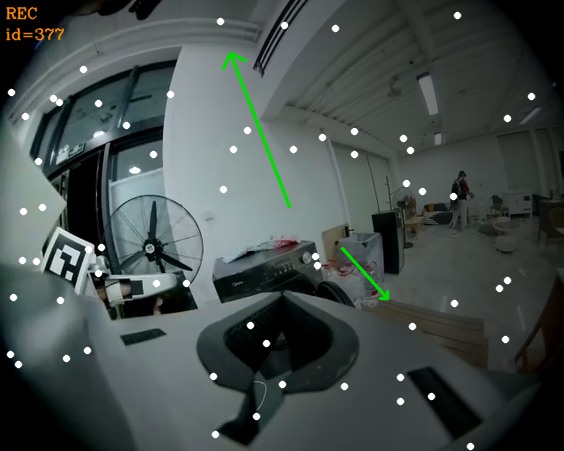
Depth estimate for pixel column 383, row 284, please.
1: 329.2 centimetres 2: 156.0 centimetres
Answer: 2
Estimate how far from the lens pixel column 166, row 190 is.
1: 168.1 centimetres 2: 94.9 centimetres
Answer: 2
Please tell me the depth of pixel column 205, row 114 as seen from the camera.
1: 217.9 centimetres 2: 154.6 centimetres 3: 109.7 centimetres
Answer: 3
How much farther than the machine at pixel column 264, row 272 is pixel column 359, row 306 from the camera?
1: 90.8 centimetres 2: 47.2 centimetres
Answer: 2
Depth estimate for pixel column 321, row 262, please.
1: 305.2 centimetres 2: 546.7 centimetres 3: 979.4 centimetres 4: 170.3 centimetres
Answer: 4
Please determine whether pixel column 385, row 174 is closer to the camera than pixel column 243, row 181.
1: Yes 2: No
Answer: 2
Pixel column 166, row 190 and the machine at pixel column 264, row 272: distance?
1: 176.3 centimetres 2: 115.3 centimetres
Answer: 2
